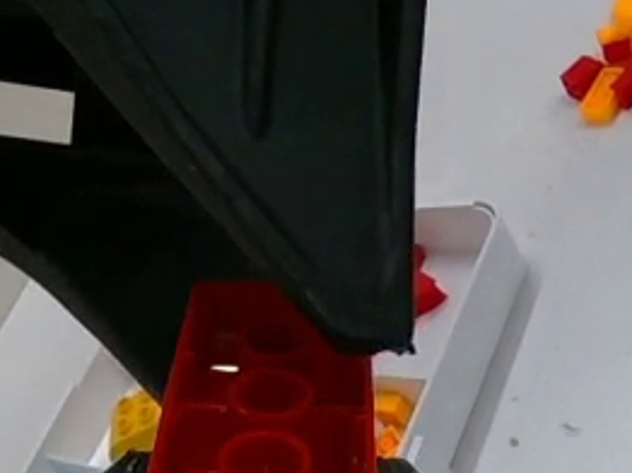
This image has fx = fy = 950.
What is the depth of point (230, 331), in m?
0.16
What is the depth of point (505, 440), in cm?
45.4
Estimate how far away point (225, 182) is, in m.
0.13
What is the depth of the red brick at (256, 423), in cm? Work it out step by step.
Physical size ≈ 3.0 cm
Edge pixels: (161, 420), (373, 428)
Apparent size = √((373 − 161)² + (428 − 420)²) = 212 px
Depth = focal length × physical size / apparent size = 950 × 3.0 / 212 = 13.4 cm
